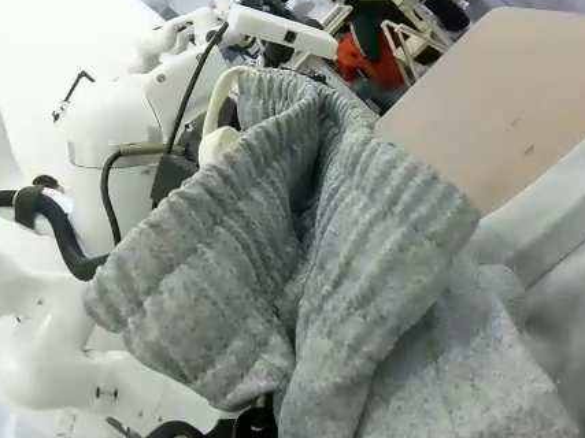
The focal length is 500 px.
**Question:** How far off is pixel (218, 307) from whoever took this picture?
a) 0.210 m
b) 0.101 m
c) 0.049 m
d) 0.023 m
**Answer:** b

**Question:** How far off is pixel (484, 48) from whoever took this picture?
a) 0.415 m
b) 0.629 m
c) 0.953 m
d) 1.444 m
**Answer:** b

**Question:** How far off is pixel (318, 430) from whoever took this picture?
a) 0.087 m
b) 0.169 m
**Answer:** a

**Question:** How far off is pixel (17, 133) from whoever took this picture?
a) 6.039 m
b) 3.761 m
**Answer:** b

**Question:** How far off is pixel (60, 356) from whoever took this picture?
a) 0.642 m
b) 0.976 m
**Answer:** a

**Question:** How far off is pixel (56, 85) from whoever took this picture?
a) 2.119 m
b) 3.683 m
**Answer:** b

